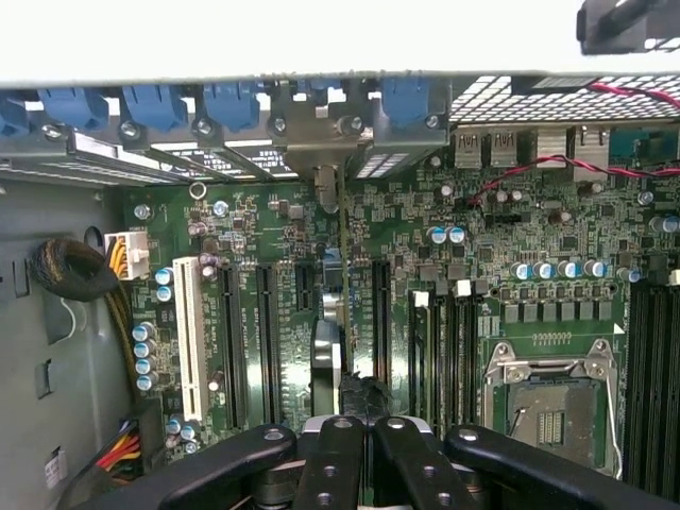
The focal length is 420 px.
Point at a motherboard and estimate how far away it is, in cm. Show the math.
Pixel: (480, 303)
Opposite edges: (130, 288), (629, 307)
Size in pixels = √((629 − 130)² + (307 − 288)²) = 499 px
Real size ≈ 27.5 cm
Distance from the camera = focal length × real size ÷ size in pixels = 420 × 27.5 ÷ 499 = 23.1 cm
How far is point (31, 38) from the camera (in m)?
0.071
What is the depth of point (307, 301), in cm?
22.5
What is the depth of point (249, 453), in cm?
9.1
